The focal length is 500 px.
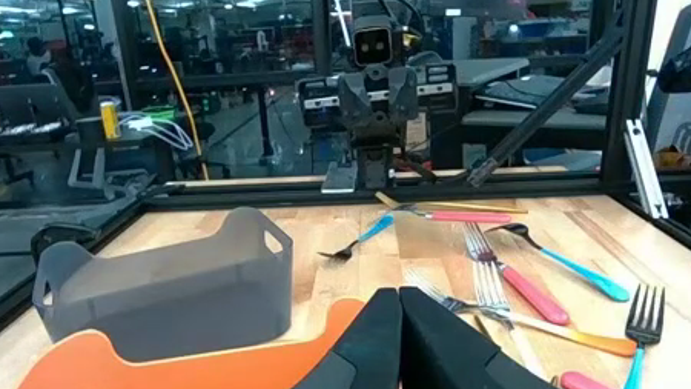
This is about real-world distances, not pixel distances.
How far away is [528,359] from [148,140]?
2.165 m

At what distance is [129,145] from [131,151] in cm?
81.8

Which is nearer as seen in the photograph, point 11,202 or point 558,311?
point 558,311

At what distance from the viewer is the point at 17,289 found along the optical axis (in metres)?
0.500

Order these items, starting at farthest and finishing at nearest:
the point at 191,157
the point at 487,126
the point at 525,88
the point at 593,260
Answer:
the point at 191,157 → the point at 525,88 → the point at 487,126 → the point at 593,260

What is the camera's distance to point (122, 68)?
3464 mm

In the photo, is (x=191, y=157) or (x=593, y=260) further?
(x=191, y=157)

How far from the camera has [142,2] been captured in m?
3.553

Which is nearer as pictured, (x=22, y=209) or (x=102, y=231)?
(x=102, y=231)

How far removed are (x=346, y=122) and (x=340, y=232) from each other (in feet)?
0.492

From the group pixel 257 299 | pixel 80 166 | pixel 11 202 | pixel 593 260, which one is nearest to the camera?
pixel 257 299

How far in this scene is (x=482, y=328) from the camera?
427mm

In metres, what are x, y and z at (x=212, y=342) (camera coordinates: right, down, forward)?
(-0.112, 0.125, 0.414)

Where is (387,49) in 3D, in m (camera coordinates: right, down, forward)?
(0.048, -0.165, 0.580)

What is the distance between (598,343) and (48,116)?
2669mm

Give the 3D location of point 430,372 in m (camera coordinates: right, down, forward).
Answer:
(0.013, 0.027, 0.074)

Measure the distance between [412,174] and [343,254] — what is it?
0.301 metres

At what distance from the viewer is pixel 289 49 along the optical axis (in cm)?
367.7

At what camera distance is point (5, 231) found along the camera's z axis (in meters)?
3.442

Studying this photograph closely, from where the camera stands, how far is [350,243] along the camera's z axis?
60.8 cm

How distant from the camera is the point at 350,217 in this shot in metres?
0.713

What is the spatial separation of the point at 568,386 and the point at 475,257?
0.749 feet

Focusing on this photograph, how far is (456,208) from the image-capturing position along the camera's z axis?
0.725 meters
